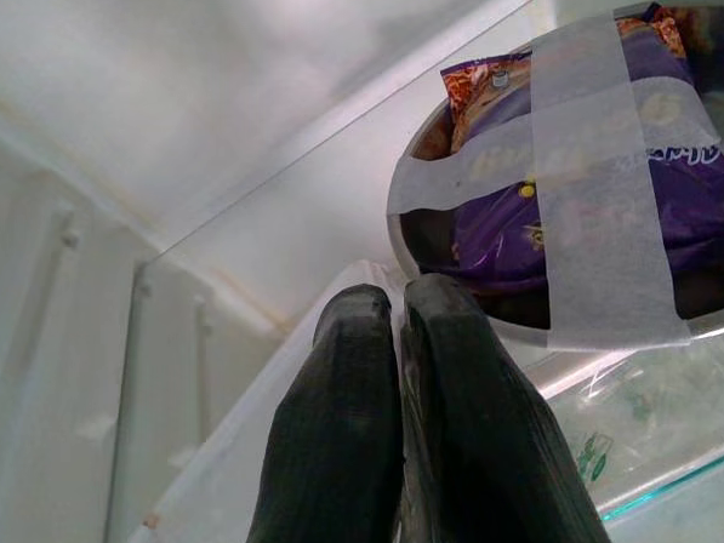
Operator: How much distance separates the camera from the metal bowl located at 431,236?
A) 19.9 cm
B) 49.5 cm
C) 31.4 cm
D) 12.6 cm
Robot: A)
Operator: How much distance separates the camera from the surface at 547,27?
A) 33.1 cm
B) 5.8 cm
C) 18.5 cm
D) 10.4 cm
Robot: A)
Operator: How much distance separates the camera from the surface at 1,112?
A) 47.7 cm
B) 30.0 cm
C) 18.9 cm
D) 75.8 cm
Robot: B)
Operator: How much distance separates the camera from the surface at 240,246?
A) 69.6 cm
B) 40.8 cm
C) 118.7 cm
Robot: B)
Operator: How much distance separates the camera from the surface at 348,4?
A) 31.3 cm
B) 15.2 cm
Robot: A)
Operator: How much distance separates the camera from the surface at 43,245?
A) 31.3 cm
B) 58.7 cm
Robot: A)
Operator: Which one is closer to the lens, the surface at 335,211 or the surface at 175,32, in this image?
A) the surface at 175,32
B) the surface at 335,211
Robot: A)
